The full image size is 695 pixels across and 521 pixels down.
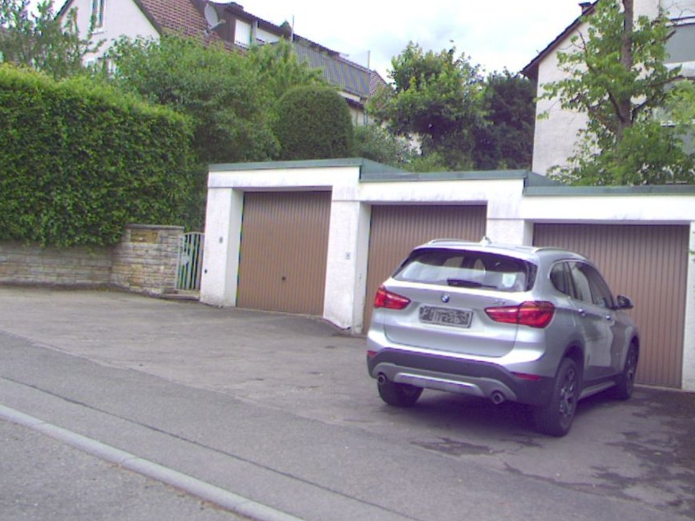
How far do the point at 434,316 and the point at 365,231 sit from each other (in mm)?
6843

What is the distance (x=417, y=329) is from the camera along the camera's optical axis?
6637mm

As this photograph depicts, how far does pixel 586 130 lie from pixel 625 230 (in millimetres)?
12788

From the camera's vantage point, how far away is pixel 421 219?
12.7 meters

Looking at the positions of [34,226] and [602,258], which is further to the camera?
[34,226]

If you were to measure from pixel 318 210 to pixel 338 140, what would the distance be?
838 cm

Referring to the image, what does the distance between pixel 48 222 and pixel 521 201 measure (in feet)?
30.3

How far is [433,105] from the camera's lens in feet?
83.9

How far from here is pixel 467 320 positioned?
643cm

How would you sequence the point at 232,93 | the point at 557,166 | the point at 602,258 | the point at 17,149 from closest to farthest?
the point at 602,258, the point at 17,149, the point at 232,93, the point at 557,166

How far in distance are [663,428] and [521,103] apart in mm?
24366

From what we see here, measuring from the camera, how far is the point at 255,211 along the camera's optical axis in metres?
15.3

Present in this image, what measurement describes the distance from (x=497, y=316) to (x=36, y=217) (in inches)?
466

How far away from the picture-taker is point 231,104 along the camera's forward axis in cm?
1985

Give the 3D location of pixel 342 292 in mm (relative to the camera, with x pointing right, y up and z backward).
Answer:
(-39, -509, -13422)

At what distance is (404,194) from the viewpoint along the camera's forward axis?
41.5 feet

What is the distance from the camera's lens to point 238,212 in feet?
50.6

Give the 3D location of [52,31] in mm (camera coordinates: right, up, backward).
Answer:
(-7046, 5425, -21150)

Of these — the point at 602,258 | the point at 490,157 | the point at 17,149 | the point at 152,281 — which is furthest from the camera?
the point at 490,157

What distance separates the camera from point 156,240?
1656cm

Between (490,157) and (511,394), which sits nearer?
(511,394)

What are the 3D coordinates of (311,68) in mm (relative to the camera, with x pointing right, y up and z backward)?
(-1143, 6462, -28349)

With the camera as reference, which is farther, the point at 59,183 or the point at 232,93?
the point at 232,93
